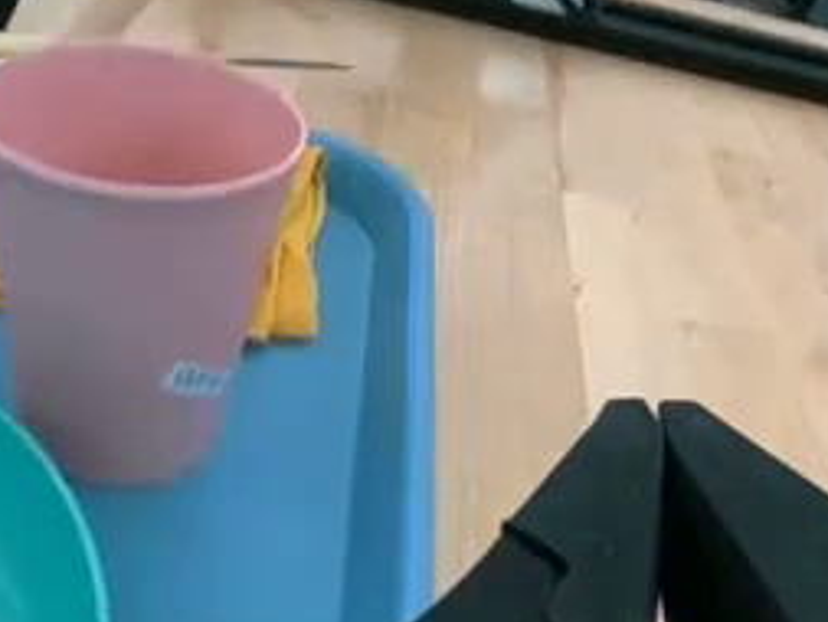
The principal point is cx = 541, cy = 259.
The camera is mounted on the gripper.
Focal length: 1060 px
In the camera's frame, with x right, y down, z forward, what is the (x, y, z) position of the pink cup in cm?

(-11.0, -3.2, 29.0)

